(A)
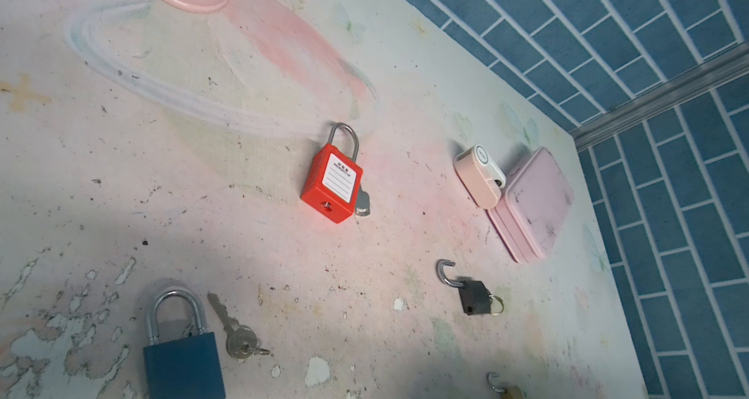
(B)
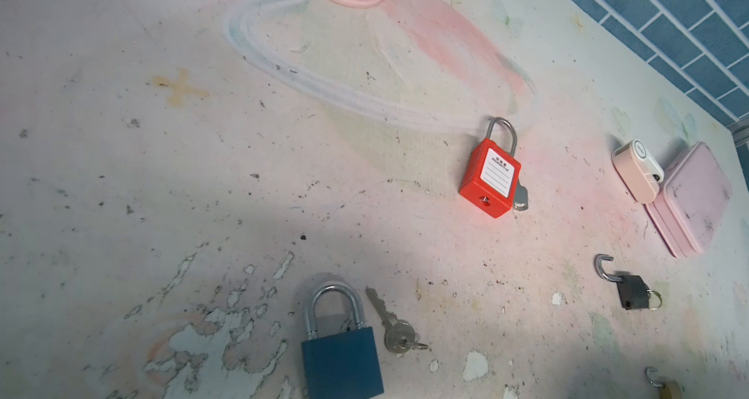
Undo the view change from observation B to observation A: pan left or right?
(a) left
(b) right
(a)

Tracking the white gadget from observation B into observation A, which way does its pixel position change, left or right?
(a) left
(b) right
(a)

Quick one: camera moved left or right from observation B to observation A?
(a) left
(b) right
(b)

